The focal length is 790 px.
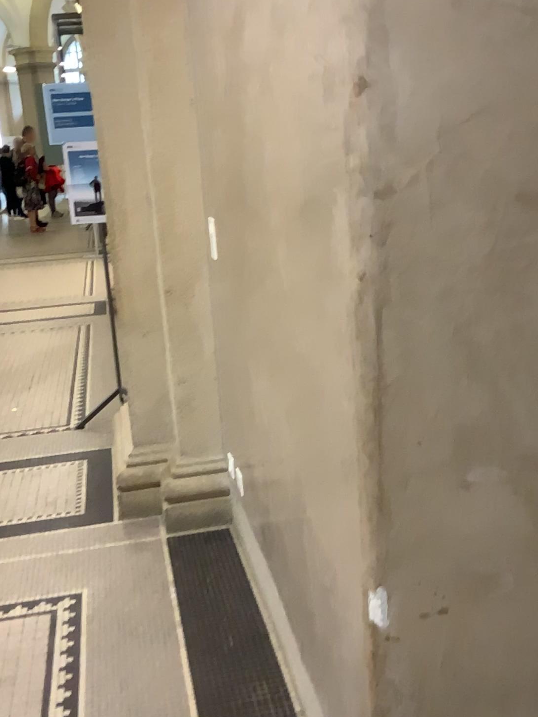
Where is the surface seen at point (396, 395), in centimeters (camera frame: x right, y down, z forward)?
(20, 6, 123)

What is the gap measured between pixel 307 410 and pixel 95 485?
2.22 metres

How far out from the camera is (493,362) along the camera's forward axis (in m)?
1.21

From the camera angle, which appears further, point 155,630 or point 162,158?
point 162,158

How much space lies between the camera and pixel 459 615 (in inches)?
52.5

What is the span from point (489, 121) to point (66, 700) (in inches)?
75.5

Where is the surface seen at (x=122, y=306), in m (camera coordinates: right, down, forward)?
(-0.60, -0.21, 3.21)

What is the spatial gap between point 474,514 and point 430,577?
0.44 feet

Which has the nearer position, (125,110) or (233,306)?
(233,306)

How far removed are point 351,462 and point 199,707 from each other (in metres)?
1.21

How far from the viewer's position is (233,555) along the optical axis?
2901 millimetres

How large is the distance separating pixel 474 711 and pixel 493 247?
805mm

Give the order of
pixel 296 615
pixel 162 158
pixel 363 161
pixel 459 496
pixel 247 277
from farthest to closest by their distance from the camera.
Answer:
1. pixel 162 158
2. pixel 247 277
3. pixel 296 615
4. pixel 459 496
5. pixel 363 161

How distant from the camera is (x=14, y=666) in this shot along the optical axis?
2370 mm

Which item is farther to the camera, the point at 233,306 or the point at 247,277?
the point at 233,306

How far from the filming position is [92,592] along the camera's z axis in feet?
8.98

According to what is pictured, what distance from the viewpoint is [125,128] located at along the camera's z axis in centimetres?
294

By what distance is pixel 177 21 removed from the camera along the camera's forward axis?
271cm

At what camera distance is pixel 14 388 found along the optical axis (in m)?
4.89

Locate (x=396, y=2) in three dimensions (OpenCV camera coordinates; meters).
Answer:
(0.17, -0.48, 1.07)

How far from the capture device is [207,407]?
309cm

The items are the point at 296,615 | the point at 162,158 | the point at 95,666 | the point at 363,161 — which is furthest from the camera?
the point at 162,158

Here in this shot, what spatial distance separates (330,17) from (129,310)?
2.13m
